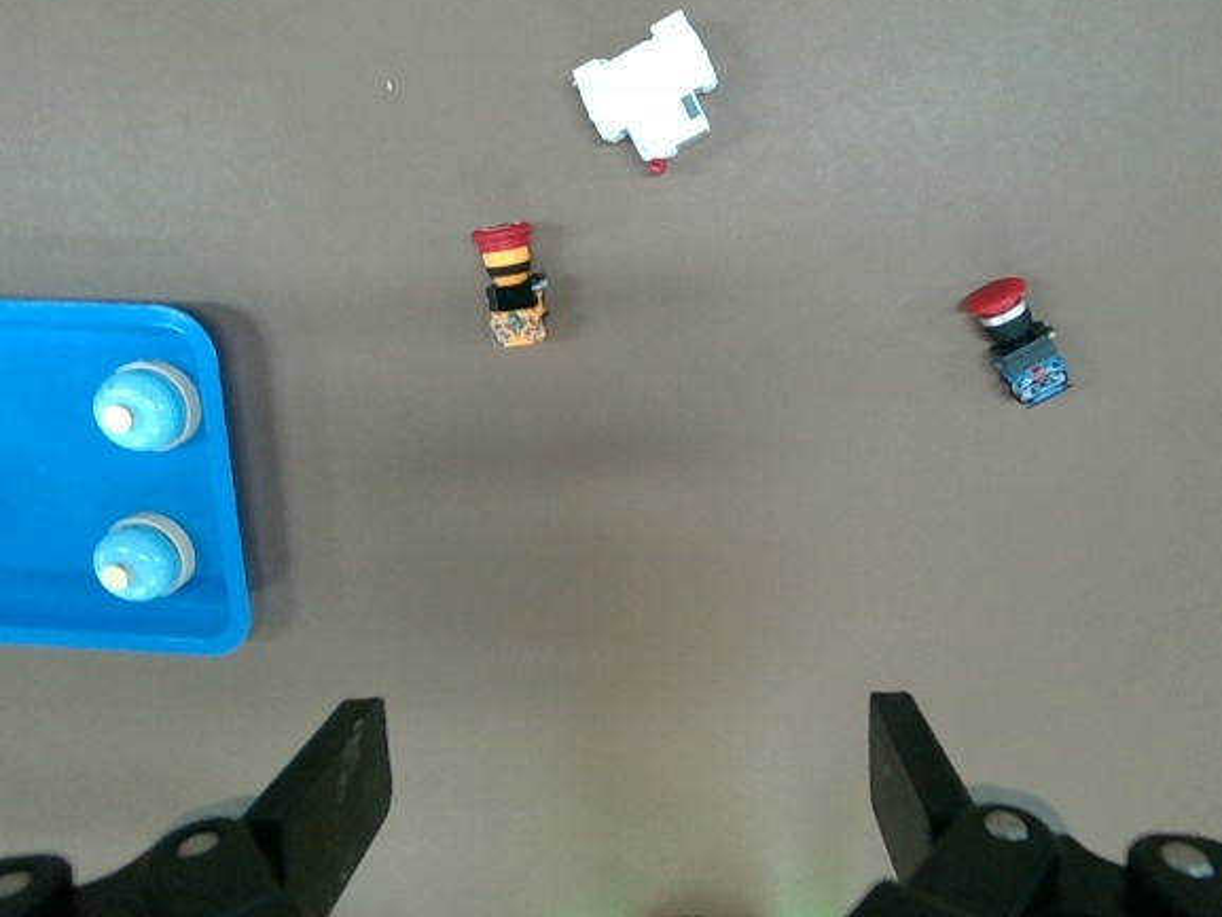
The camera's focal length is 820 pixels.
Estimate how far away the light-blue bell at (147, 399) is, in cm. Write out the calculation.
Actual size ≈ 6.2 cm
Edges: (147, 361), (147, 450)
Size in the image = 450 − 361 = 89 px
Distance = focal length × actual size ÷ size in the image = 820 × 6.2 ÷ 89 = 57.1 cm
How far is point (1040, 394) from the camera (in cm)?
51.5
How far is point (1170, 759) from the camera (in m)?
0.61
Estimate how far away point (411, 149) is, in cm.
53.0
